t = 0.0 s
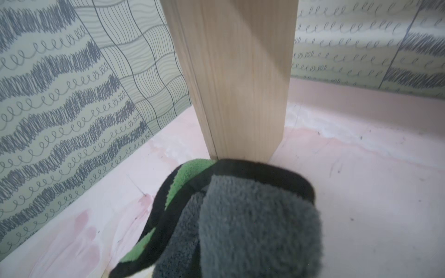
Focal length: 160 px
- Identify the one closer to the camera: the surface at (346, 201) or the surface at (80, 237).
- The surface at (346, 201)
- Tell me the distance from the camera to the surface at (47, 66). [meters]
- 0.253 meters
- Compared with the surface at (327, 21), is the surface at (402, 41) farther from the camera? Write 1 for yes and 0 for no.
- 0
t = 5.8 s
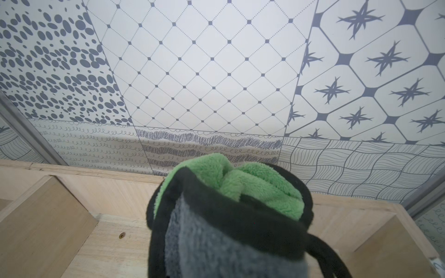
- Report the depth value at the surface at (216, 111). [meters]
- 0.378 meters
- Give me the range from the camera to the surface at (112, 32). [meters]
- 0.310 meters
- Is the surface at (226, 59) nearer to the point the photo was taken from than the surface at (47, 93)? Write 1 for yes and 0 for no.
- 1
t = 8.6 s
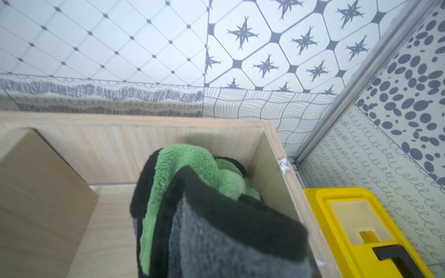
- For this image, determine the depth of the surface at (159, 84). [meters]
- 0.354 meters
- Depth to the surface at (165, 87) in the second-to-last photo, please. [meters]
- 0.363 meters
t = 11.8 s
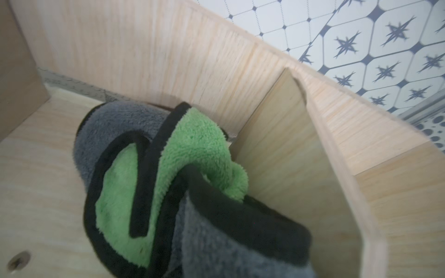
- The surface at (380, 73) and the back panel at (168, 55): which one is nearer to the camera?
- The back panel at (168, 55)
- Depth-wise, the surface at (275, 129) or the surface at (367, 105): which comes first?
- The surface at (275, 129)
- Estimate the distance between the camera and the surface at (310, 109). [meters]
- 0.086 meters
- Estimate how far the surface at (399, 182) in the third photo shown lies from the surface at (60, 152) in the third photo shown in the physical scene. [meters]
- 0.564 meters
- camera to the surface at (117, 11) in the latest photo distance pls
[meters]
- 0.098 meters
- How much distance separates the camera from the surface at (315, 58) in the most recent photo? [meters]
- 0.346 meters
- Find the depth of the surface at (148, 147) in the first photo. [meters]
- 0.338 meters
